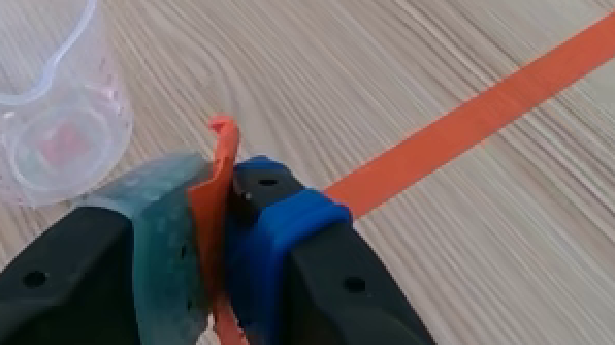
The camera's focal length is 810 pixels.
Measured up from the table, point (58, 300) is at 0.210 m.
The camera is 0.287 m above the table.
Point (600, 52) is 0.000 m above the table.
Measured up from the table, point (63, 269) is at 0.207 m.
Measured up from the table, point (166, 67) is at 0.000 m.
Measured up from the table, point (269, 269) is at 0.196 m.
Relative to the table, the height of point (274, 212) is 0.195 m.
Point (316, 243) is 0.197 m above the table.
